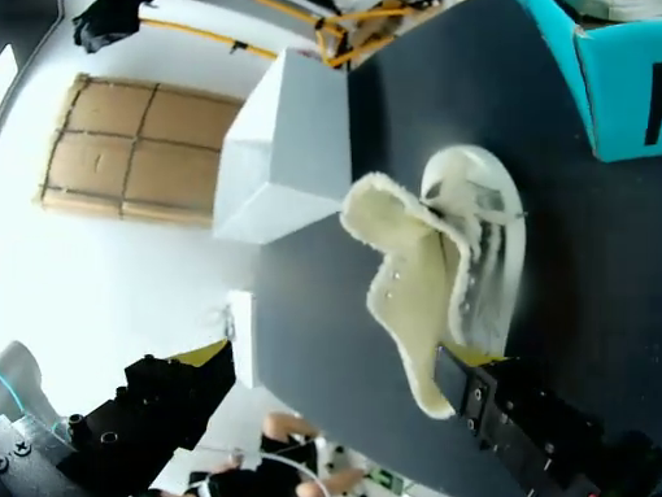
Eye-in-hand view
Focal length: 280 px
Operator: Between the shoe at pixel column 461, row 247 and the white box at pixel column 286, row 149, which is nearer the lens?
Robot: shoe
